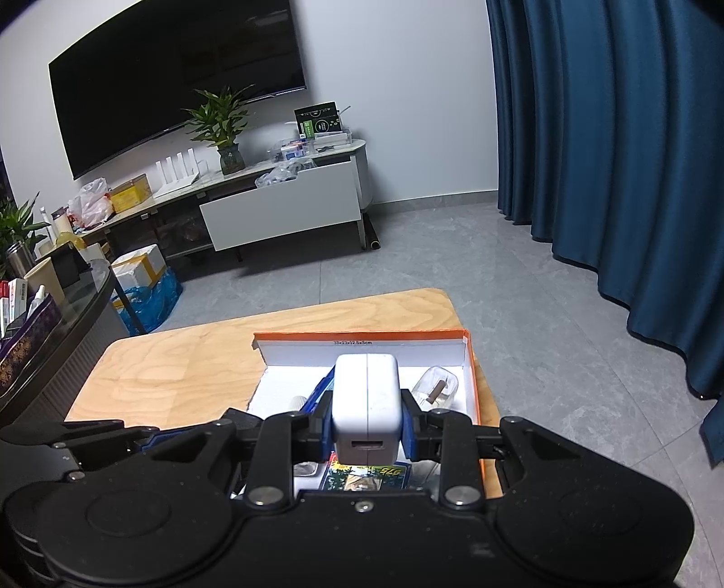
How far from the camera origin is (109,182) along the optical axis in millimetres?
1402

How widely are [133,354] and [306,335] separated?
337 mm

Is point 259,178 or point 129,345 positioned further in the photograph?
point 259,178

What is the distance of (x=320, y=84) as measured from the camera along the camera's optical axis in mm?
1321

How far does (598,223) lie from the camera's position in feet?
3.21

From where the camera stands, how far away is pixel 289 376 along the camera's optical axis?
0.37 m

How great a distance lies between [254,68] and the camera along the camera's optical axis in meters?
1.17

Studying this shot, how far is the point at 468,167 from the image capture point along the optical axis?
163.3cm

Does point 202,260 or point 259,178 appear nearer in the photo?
point 259,178

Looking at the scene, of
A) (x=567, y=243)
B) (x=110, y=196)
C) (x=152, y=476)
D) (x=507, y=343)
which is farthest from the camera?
(x=110, y=196)

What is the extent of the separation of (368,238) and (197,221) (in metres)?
0.80

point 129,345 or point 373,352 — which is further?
point 129,345

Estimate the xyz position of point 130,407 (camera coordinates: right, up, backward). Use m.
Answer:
(-0.318, -0.121, -0.364)

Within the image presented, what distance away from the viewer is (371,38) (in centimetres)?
117.9

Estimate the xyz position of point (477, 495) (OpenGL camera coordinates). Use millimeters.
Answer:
(22, -34, -56)

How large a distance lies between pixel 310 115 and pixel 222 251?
0.87 metres

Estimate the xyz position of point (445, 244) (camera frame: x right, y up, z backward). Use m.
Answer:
(0.352, 0.318, -1.416)

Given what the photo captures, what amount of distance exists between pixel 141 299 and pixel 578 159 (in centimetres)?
175.5

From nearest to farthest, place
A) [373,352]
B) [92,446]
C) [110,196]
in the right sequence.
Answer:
[92,446] < [373,352] < [110,196]

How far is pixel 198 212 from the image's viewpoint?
1.32 meters

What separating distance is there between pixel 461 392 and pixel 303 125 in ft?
4.86

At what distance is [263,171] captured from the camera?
3.964ft

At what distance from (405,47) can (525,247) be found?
1110 millimetres
